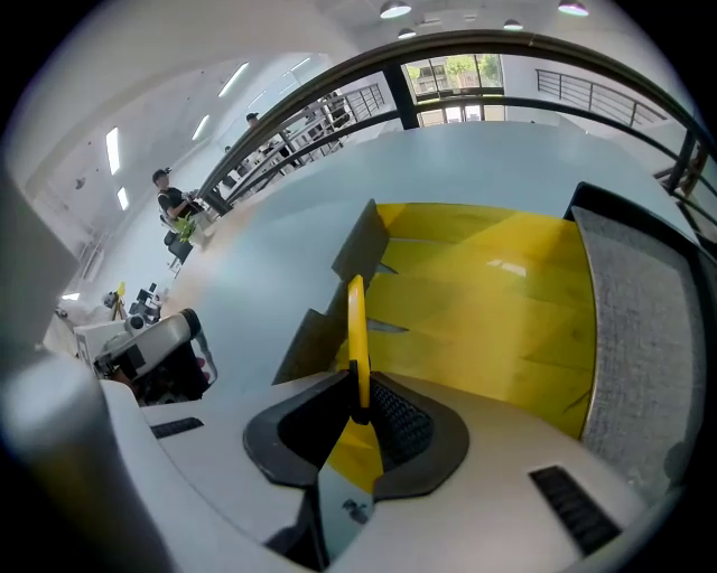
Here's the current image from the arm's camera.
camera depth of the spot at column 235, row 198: 108.1cm
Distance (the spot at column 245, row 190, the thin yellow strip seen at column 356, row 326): 146.2cm
